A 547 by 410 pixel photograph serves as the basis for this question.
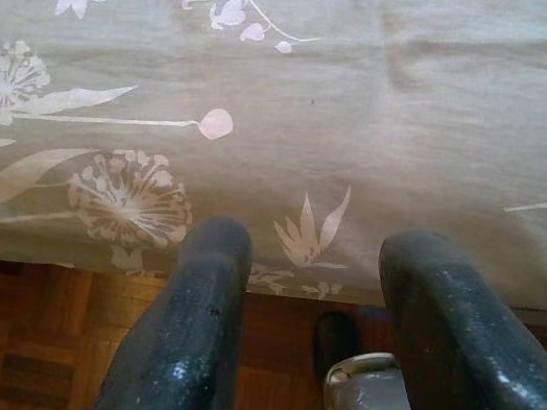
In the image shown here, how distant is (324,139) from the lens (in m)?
0.26

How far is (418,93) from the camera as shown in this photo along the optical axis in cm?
25.8

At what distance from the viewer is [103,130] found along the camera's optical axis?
278mm

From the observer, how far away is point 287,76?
0.878 ft

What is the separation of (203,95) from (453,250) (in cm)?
22.2

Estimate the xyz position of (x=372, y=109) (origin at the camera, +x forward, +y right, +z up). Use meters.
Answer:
(0.259, 0.060, 0.059)

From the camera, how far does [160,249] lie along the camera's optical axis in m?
0.30

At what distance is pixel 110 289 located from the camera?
731mm

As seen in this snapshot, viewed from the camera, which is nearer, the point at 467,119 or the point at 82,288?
the point at 467,119

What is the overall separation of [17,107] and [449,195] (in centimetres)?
28.6

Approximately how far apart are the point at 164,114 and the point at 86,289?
1.860 ft

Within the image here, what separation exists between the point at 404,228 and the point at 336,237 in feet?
0.14

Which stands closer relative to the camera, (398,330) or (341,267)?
(398,330)

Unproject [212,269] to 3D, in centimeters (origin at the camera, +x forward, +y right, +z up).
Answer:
(7.2, -1.1, -1.1)

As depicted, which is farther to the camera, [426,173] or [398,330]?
[426,173]

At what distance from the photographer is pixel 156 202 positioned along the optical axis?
279 millimetres

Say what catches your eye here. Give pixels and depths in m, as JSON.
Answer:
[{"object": "bed cover", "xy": [369, 96], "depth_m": 0.261}]

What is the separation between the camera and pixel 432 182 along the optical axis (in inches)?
9.88
